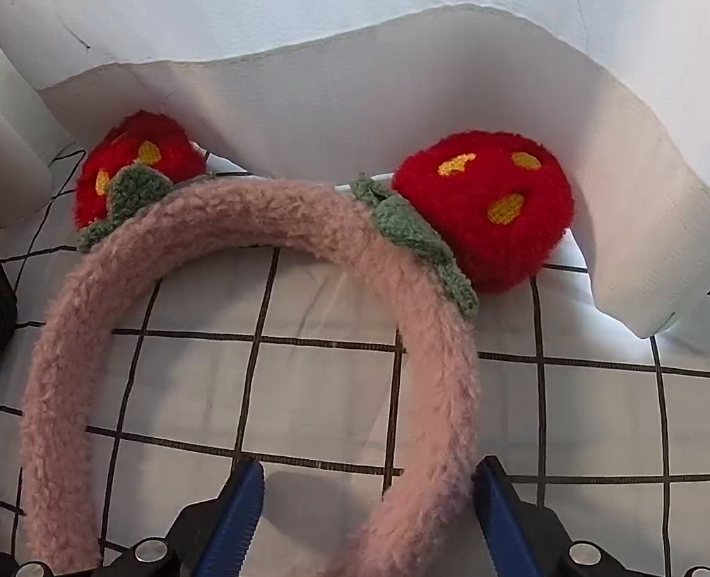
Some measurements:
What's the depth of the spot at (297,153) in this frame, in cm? 17.4 cm
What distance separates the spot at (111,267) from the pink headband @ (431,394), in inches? 4.4 in
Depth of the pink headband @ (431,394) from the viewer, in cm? 10.6 cm
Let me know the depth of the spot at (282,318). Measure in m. 0.146 m
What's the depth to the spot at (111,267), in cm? 13.3 cm
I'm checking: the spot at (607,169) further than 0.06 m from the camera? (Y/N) Y
